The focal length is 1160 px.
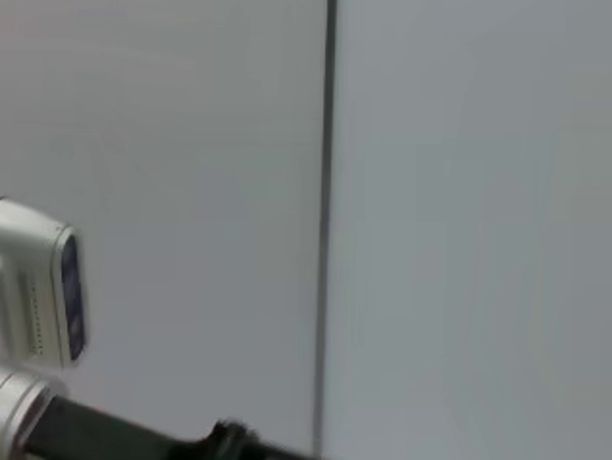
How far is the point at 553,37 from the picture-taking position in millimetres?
677

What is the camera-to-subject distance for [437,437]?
2.543 feet

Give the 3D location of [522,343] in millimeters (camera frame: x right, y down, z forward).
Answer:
(126, 66, 698)

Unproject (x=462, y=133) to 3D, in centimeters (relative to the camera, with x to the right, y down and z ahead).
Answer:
(10.0, -6.2, 75.4)

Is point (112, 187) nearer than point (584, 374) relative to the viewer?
No

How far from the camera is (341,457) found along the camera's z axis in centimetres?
89.0

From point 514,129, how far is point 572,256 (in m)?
0.090

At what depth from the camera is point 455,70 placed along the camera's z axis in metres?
0.764

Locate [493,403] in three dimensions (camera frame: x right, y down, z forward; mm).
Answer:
(112, 104, 722)

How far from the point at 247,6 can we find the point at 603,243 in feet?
1.214

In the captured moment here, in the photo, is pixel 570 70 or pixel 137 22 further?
pixel 137 22

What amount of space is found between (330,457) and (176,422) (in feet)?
0.400

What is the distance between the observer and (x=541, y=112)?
685 mm

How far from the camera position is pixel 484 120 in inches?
28.93

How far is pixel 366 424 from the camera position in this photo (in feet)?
2.815

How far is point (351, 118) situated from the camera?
2.902 feet

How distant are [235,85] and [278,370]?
22.3cm

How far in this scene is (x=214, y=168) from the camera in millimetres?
886

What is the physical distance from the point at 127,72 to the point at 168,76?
0.031m

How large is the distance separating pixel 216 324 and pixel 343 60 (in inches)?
8.87

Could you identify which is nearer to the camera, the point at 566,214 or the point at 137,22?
the point at 566,214
